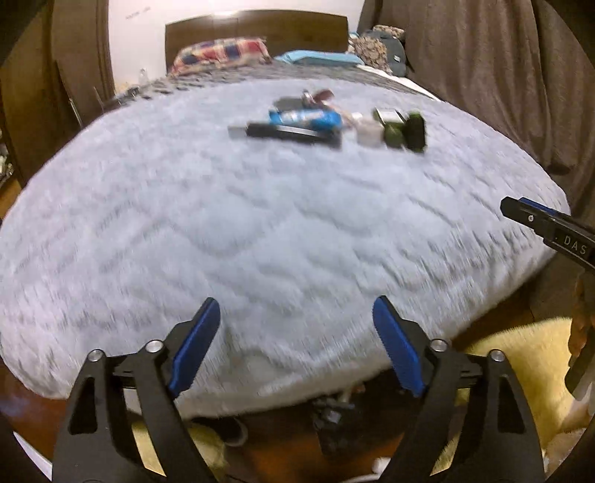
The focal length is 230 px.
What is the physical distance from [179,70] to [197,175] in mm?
1436

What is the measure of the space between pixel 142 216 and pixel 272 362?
0.500 ft

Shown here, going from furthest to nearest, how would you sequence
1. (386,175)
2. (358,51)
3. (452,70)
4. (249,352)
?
1. (358,51)
2. (452,70)
3. (386,175)
4. (249,352)

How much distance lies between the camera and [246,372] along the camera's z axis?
0.389 feet

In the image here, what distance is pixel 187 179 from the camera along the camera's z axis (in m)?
0.20

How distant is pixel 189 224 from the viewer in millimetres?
158

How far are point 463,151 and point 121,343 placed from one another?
1.561 feet

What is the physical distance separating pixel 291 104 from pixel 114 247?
0.31 meters

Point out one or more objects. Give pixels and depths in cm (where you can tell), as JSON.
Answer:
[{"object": "blue wrapper", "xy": [305, 118], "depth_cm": 27.3}, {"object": "dark trash bin", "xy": [331, 412]}, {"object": "yellow rug", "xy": [520, 353]}, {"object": "white cup", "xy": [369, 134], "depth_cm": 25.0}, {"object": "green packet", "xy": [405, 130], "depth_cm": 24.5}]

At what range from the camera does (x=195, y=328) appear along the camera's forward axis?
8.6cm

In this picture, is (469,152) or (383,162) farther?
(469,152)

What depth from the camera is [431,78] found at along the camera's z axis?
3.004 ft

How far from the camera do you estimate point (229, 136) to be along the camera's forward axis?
0.881 ft

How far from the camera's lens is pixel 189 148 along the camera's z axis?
242 mm

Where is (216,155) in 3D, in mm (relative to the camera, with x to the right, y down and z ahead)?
(-90, -92, 230)

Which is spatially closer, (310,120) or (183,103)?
(310,120)

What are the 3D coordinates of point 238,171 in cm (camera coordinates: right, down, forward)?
(-5.7, -6.5, 20.8)

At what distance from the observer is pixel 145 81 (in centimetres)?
121.1
